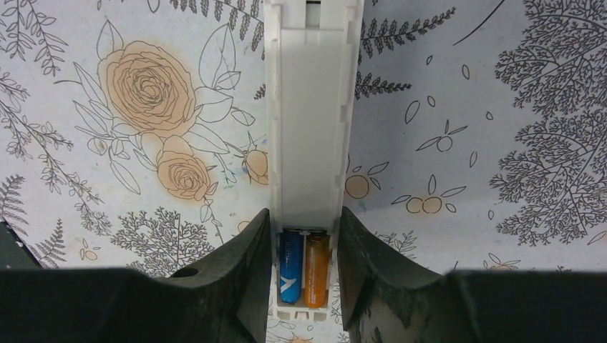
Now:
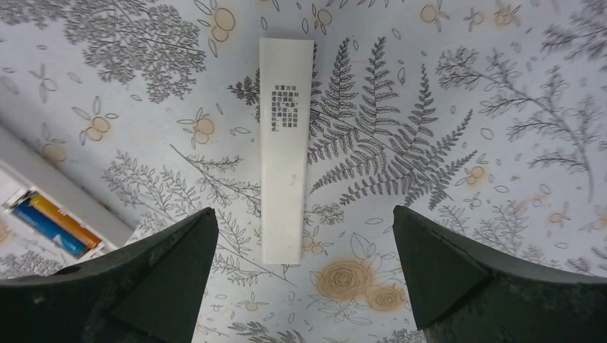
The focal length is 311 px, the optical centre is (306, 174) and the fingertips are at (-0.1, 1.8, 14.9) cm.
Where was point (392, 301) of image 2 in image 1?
out of view
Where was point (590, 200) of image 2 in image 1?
out of view
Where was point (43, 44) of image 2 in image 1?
[493, 115]
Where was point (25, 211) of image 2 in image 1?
[290, 240]
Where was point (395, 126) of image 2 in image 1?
out of view
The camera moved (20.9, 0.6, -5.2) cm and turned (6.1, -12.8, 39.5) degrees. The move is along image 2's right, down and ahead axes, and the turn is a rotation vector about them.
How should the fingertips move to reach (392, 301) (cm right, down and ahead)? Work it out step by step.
Same point in image 1: out of view, so can't triangulate
Estimated depth ≈ 25.3 cm
Right of the camera = (x - centre x) · depth / focal length = (392 - 306) · 25.3 / 311 = 7.0 cm
Down from the camera = (y - centre y) · depth / focal length = (301 - 174) · 25.3 / 311 = 10.3 cm
From the fingertips = (right, down, depth) - fingertips = (7.0, 10.3, 25.3) - (-0.1, 1.8, 14.9) = (7.1, 8.5, 10.4) cm
Between the fingers? no
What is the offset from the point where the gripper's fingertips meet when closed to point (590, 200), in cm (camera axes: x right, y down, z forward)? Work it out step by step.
Same point in image 1: out of view, so can't triangulate
Estimated depth ≈ 22.1 cm
Right of the camera ≈ 20.5 cm
Down from the camera ≈ 1.8 cm
From the fingertips = (right, down, depth) - fingertips = (20.5, 1.8, 22.1) - (-0.1, 1.8, 14.9) = (20.6, 0.0, 7.2) cm
Between the fingers? no
